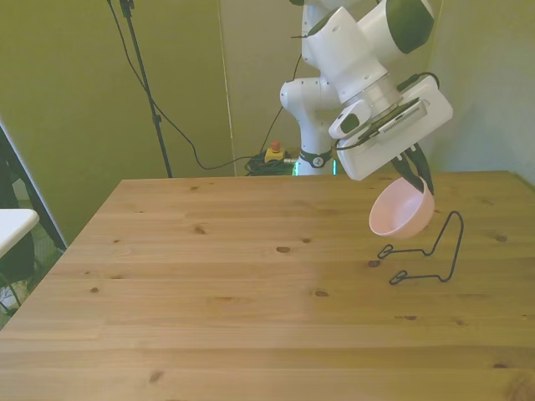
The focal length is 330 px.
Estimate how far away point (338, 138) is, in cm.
54.2
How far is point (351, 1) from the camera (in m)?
0.695
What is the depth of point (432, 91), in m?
0.538
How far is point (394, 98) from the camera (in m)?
0.521
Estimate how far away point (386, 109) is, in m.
0.520
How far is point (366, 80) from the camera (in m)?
0.513
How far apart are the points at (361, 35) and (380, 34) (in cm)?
5.5
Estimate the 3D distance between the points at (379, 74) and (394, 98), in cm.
4.3
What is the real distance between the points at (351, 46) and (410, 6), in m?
0.114
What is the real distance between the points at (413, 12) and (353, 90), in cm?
14.6
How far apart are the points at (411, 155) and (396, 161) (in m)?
0.027
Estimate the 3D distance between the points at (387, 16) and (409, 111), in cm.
15.4
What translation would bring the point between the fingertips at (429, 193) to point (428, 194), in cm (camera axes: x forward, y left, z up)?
-1.1, 0.7, -0.2
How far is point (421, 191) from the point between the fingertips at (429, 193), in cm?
1.6
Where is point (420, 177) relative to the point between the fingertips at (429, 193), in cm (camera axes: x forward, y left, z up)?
-1.7, 2.4, 2.7
